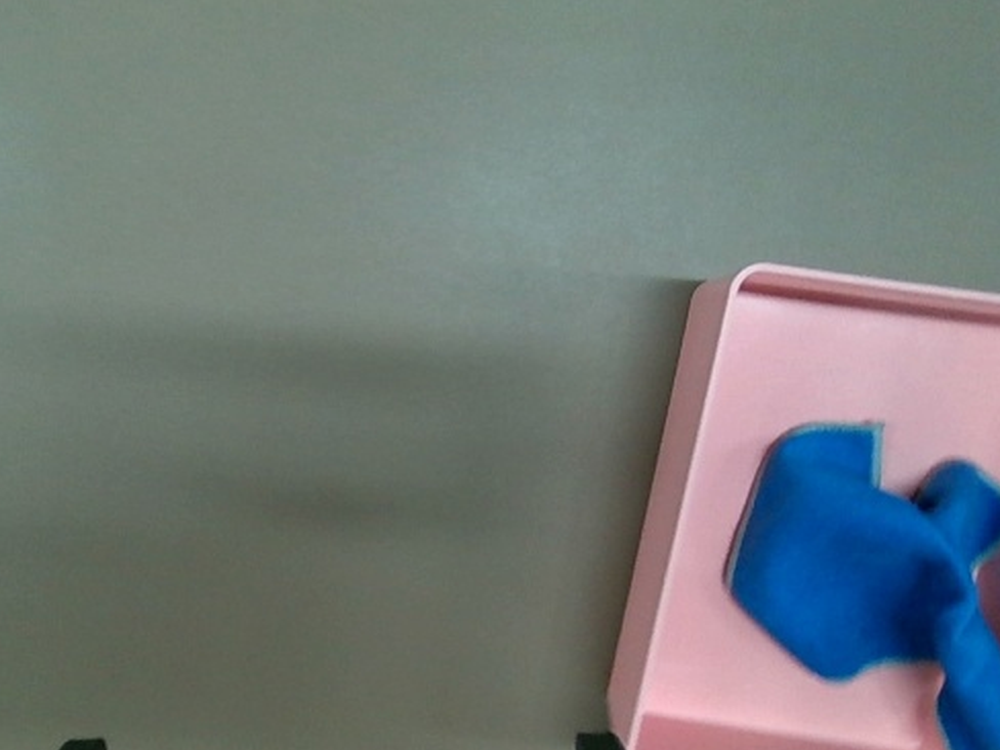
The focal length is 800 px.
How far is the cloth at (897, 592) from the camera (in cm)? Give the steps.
Physical size ≈ 16.2 cm
Opposite edges: (843, 681), (974, 466)
Apparent size = √((974 − 843)² + (681 − 466)²) = 252 px
Distance from the camera = focal length × physical size / apparent size = 800 × 16.2 / 252 = 51.4 cm
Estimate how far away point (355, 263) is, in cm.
51.2
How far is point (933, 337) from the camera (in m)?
0.496
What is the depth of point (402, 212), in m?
0.503
